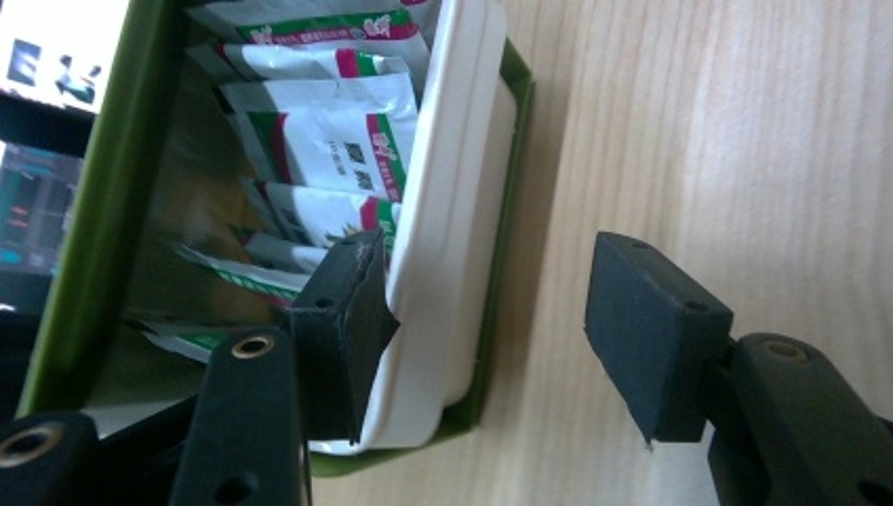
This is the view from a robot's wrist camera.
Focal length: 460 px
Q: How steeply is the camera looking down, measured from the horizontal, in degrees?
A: 33 deg.
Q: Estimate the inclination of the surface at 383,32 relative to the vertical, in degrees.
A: 39 deg.
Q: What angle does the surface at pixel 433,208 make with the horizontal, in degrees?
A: 77 deg.
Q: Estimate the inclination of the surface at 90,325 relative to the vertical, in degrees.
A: 58 deg.
